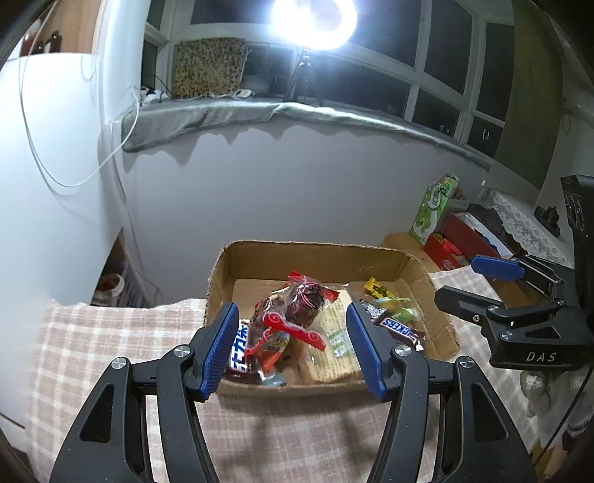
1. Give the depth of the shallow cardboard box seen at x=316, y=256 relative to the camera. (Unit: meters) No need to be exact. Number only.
0.29
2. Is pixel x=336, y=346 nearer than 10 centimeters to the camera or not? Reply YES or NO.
NO
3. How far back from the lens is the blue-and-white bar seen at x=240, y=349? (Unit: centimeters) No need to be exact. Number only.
20
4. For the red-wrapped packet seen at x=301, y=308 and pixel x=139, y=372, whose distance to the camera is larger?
red-wrapped packet seen at x=301, y=308
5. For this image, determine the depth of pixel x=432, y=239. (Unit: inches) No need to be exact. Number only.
31
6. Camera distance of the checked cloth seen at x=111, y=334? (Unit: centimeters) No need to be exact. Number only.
20
